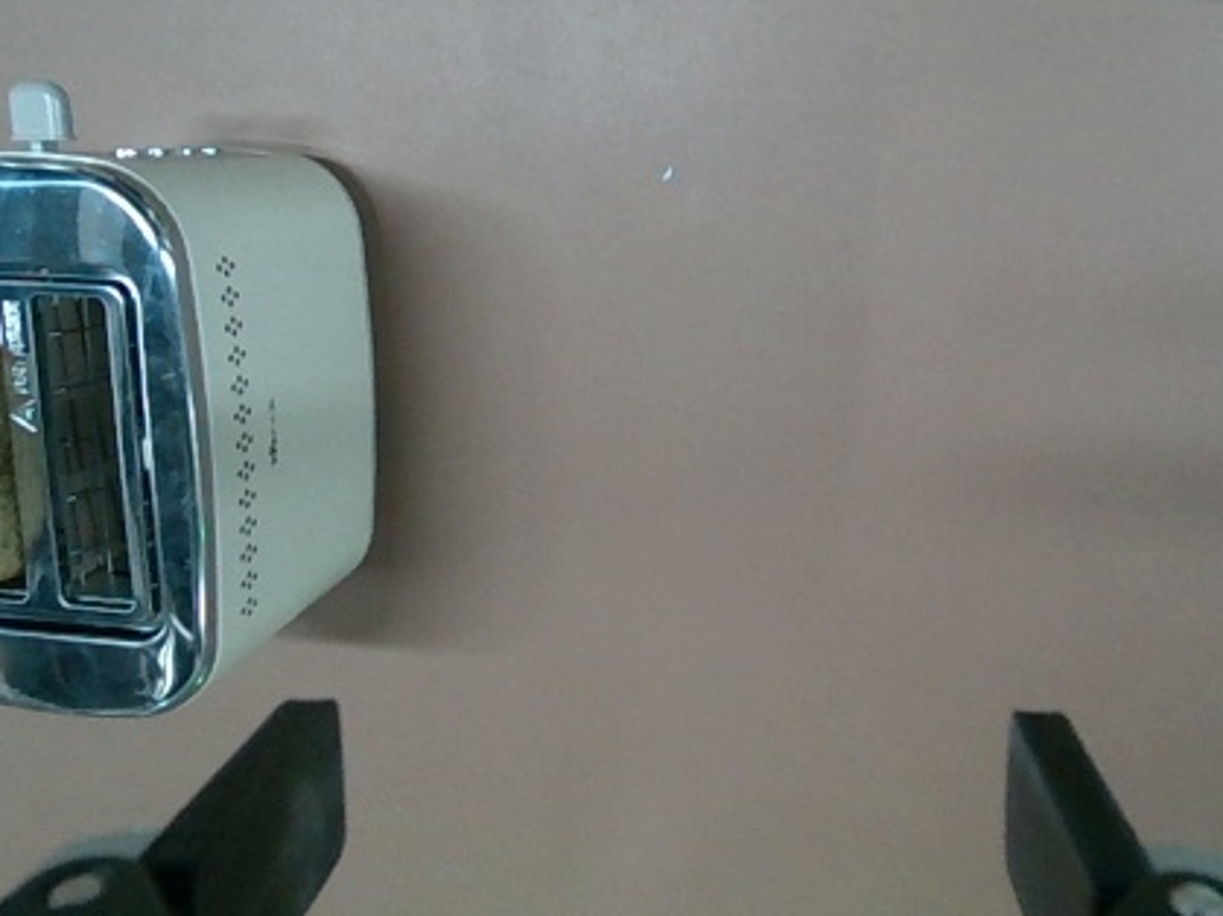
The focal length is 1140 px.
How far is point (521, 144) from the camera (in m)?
0.61
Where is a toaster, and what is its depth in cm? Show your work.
Pixel: (170, 296)
Edges: (106, 157), (145, 712)
Span in pixels = √((145 - 106)² + (712 - 157)²) = 556 px
Actual span ≈ 24.4 cm
Distance from the camera = focal length · actual span / span in pixels = 1140 · 24.4 / 556 = 50.0 cm
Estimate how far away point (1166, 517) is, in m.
0.59
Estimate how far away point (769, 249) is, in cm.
59.8
